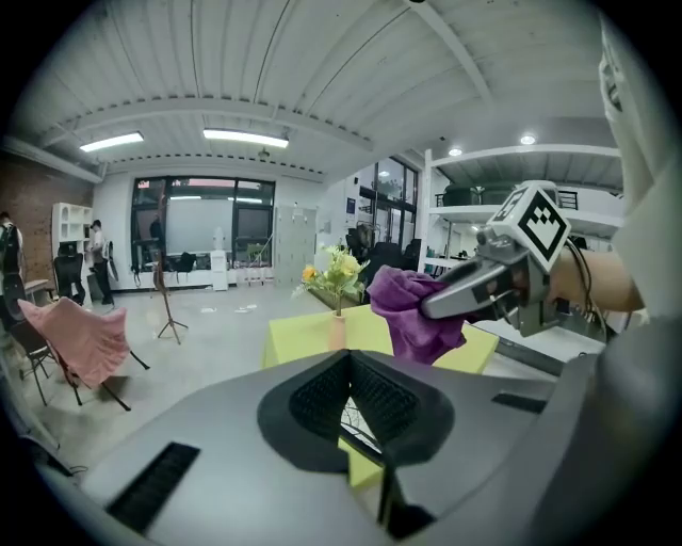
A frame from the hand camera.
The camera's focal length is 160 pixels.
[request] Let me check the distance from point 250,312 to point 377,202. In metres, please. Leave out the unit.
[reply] 5.282
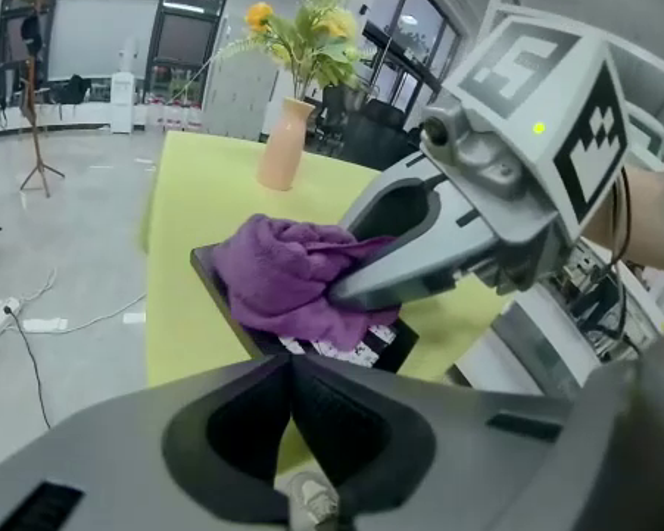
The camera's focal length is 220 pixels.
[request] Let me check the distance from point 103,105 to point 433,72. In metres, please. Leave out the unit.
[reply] 7.458
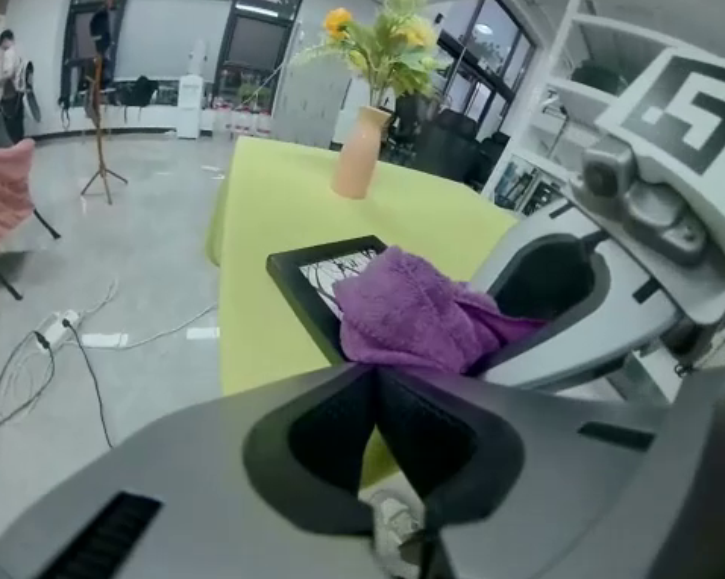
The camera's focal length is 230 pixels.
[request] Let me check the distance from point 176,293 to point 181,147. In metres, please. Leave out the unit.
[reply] 2.406
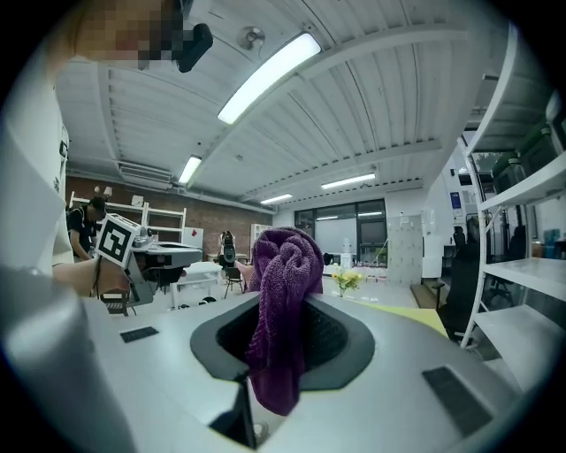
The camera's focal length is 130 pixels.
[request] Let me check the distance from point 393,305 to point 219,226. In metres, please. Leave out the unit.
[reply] 5.231
